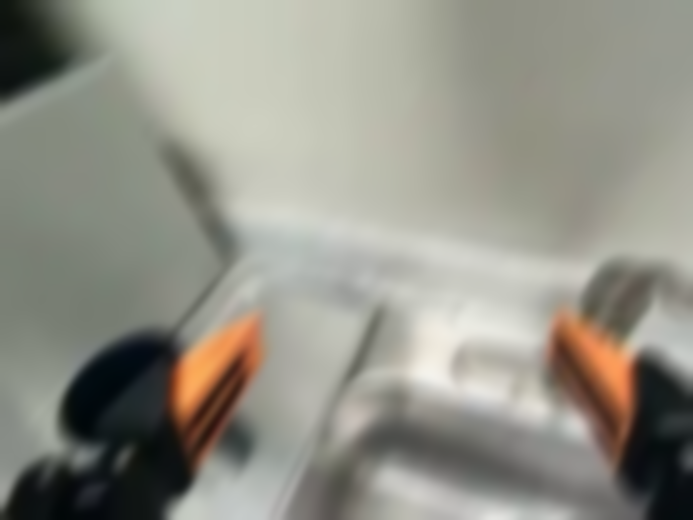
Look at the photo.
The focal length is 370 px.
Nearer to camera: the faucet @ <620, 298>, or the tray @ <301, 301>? The faucet is closer to the camera.
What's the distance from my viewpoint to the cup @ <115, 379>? 342mm.
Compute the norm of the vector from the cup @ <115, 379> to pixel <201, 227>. The distance is about 222mm.
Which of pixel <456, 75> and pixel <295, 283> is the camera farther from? It would be pixel <295, 283>.
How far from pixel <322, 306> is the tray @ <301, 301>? Close to 35mm.
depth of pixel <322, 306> Pixel <322, 306> sits about 531mm away.
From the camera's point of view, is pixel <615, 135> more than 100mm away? yep
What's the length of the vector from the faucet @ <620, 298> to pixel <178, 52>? Just about 492mm.
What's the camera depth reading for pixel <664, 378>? It's roughly 108mm from the lens.
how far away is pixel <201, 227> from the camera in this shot 513mm, roughly.
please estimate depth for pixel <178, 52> Somewhere near 414mm.
